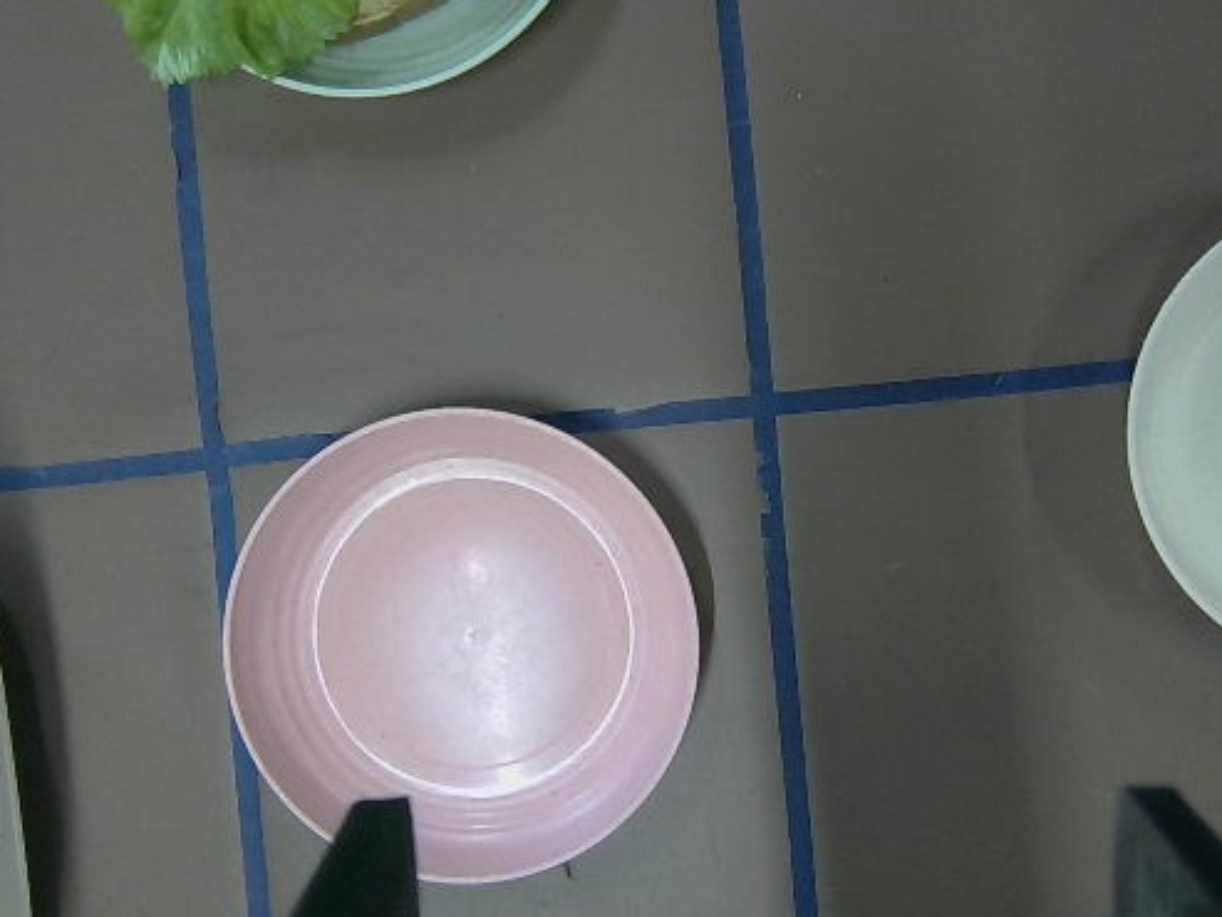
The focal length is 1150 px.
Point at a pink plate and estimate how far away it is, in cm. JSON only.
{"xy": [459, 605], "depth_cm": 50.6}
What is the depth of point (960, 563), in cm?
49.8
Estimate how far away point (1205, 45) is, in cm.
48.9
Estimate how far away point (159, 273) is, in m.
0.510
